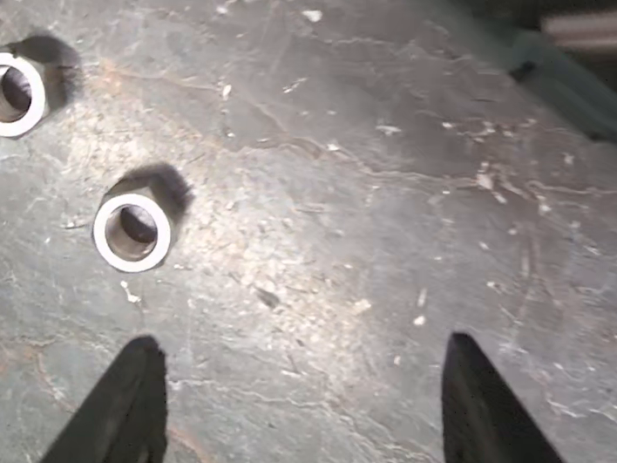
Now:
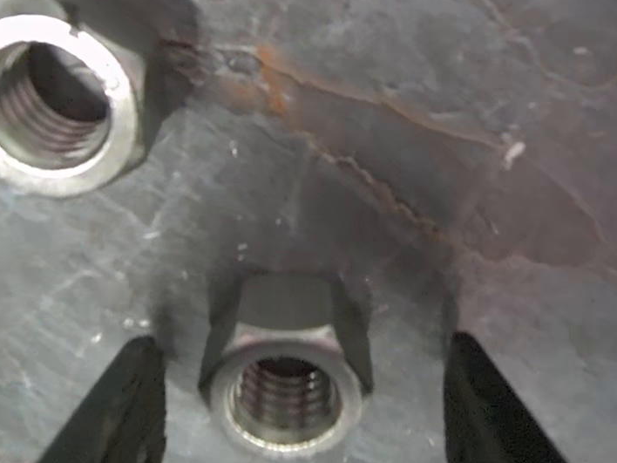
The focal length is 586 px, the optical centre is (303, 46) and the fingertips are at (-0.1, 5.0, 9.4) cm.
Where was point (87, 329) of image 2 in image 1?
[42, 235]
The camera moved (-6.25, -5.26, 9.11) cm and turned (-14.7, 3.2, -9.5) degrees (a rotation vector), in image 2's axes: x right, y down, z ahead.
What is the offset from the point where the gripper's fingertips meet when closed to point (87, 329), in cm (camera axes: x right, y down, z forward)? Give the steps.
Match in image 1: (42, 235)
Lens distortion: small
Corrected for the turn = (42, 235) rotated by (14.7, -3.2, 9.5) degrees = (-2, 35)
Disparity in y = 35 - 329 = -294 px
Pixels from centre = 35 - 46 = -11 px
Depth = (focal length · move down - pixels from centre · move ahead) / disparity = (586 · (-5.26) - (-11) · 9.11) / (-294) = (-3082.36 - (-100.21)) / (-294) = -2982.15 / (-294) = 10.1 cm
Right of the camera ≈ -3.7 cm
Down from the camera ≈ 4.6 cm
From the fingertips = (right, down, depth) - fingertips = (-3.7, 4.6, 10.1) - (-0.1, 5.0, 9.4) = (-3.6, -0.4, 0.7) cm
Between the fingers? maybe
